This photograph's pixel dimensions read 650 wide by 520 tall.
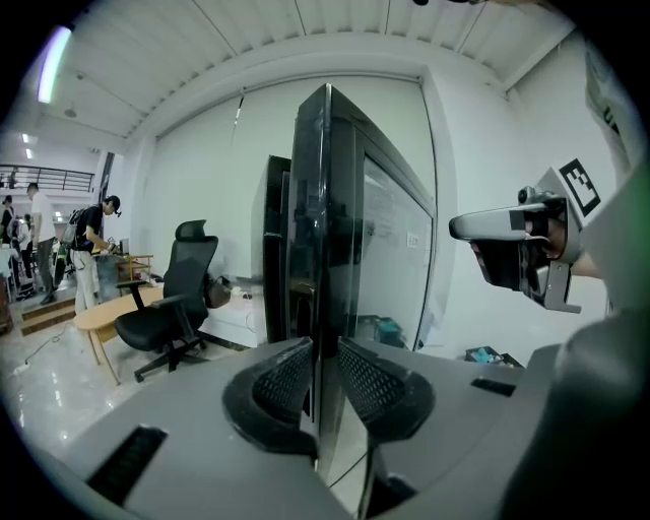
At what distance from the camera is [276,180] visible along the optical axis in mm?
176

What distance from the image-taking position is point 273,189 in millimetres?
176

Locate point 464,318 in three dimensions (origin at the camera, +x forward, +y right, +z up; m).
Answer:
(0.788, 0.927, -0.384)

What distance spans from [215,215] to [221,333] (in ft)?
3.388

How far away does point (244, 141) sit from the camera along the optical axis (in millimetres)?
1070

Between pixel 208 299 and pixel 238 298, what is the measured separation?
251 millimetres

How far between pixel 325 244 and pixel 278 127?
1.504 m

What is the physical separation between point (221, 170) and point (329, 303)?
164.8cm

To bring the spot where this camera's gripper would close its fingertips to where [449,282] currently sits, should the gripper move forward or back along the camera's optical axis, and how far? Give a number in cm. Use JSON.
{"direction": "forward", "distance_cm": 71.0}

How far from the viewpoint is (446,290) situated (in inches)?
33.24

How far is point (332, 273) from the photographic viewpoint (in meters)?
0.098

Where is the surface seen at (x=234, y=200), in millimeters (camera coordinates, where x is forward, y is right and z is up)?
(1147, -783, 518)

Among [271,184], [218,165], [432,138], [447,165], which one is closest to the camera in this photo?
[271,184]

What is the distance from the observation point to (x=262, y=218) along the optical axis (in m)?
0.172

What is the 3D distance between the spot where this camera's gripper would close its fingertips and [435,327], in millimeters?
1146

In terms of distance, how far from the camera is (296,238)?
101mm

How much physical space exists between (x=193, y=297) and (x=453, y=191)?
1.852 metres

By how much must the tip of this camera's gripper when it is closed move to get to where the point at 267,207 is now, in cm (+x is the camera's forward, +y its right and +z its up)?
(6.6, -8.0, 11.9)

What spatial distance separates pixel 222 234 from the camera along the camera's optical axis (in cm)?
119.7

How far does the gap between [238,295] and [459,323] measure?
162.0 cm

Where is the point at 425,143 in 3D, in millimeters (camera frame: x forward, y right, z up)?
(905, 774, 923)

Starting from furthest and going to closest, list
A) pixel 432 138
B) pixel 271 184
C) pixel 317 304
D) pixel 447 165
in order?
pixel 432 138
pixel 447 165
pixel 271 184
pixel 317 304

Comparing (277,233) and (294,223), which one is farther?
(277,233)

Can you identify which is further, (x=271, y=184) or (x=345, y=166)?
(x=271, y=184)

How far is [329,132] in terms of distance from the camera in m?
0.087

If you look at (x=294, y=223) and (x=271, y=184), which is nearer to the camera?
(x=294, y=223)

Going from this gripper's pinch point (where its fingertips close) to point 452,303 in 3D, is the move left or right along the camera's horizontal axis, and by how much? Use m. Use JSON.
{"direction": "right", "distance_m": 0.800}
